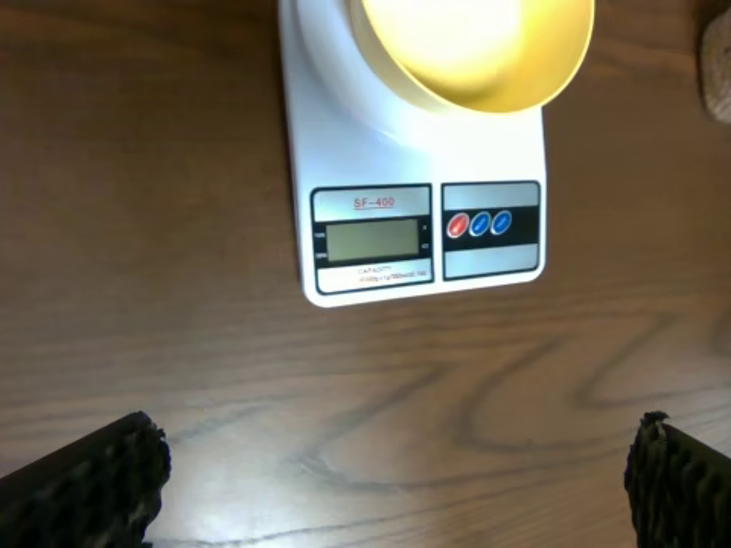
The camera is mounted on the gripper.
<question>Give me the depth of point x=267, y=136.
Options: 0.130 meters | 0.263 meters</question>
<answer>0.263 meters</answer>
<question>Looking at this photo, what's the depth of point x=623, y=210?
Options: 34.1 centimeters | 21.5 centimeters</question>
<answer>34.1 centimeters</answer>
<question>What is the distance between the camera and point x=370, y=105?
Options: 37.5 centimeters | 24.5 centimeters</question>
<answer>24.5 centimeters</answer>
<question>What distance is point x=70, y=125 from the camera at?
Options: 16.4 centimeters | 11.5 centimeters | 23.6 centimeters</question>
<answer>23.6 centimeters</answer>
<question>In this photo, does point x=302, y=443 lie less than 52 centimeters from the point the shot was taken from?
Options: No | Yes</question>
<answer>Yes</answer>
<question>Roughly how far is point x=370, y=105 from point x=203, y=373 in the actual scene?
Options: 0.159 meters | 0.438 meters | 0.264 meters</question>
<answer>0.159 meters</answer>
